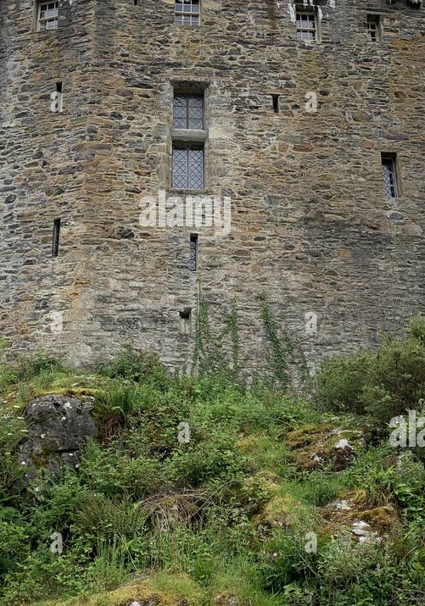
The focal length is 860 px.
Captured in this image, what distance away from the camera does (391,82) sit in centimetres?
1947

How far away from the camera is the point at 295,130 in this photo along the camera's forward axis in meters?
18.7

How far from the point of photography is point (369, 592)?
905 centimetres

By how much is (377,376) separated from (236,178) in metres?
6.87

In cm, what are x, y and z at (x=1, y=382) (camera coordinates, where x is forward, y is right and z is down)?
(1255, -309, 116)

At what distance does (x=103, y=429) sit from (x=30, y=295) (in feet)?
16.7

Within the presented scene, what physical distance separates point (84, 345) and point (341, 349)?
501 centimetres

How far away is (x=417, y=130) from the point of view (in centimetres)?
1916

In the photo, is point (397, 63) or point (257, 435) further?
point (397, 63)

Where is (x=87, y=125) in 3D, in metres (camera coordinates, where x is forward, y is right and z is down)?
(17.72, -2.61, -3.71)

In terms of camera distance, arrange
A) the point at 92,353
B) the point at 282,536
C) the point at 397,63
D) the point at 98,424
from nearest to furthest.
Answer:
the point at 282,536, the point at 98,424, the point at 92,353, the point at 397,63

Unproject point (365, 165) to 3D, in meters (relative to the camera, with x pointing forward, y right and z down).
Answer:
(18.70, 3.33, -3.00)

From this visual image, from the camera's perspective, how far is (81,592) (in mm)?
9220

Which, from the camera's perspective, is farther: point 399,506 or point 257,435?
point 257,435

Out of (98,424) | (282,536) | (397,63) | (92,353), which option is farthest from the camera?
(397,63)

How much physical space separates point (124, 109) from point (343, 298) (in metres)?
6.08

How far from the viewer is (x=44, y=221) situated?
17.3 metres

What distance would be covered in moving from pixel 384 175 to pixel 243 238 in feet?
12.1

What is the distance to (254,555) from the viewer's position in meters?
9.74

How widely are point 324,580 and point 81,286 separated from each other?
8.81 meters

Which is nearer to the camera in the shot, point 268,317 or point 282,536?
point 282,536

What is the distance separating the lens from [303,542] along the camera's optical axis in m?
9.52

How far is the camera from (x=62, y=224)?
1716cm
